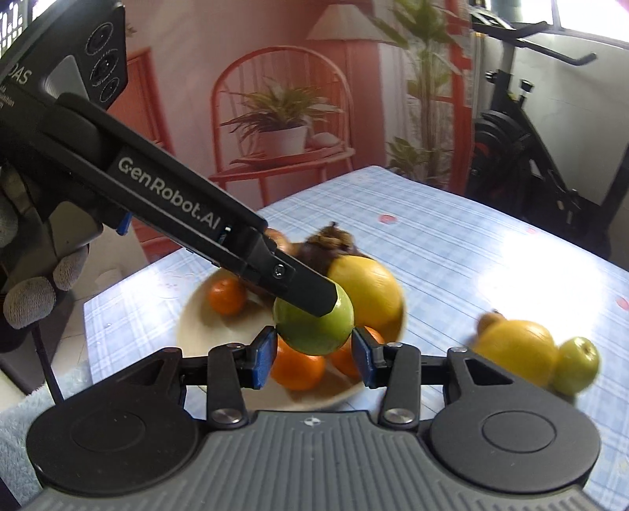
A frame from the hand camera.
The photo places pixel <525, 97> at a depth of 69 cm.
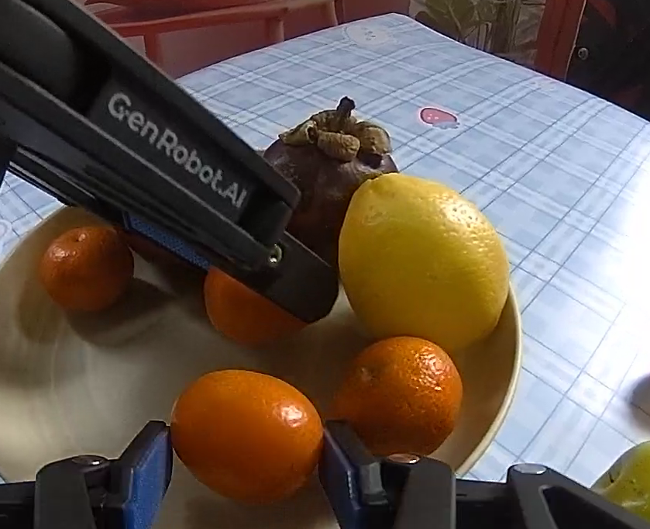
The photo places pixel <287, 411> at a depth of 12 cm.
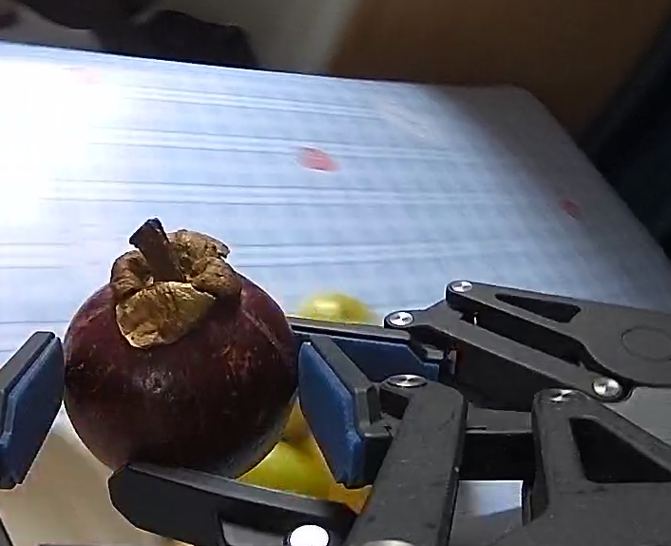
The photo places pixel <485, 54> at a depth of 69 cm.
